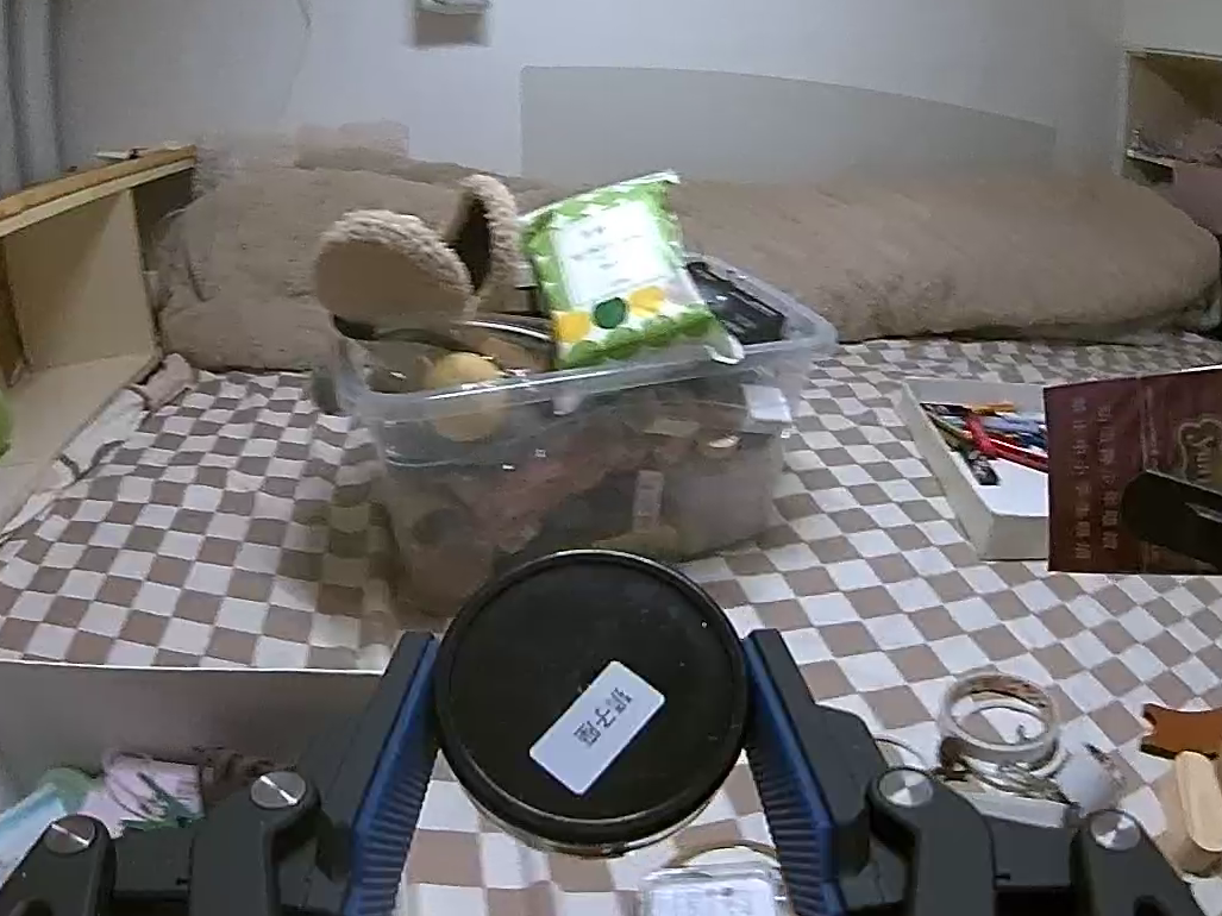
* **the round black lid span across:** 4.7 cm
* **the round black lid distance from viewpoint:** 10.4 cm
